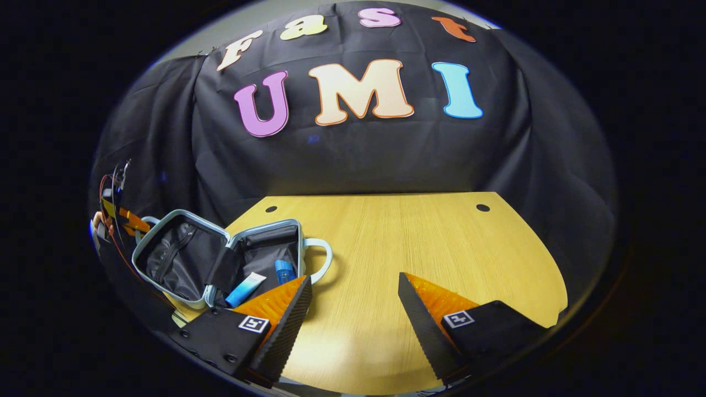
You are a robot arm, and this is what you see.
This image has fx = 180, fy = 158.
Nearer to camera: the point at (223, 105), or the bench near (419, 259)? the bench near (419, 259)
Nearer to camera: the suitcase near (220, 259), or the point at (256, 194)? the suitcase near (220, 259)
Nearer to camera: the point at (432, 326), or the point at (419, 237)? the point at (432, 326)
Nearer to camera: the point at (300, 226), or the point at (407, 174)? the point at (300, 226)
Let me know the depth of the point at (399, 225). 21.3 inches.
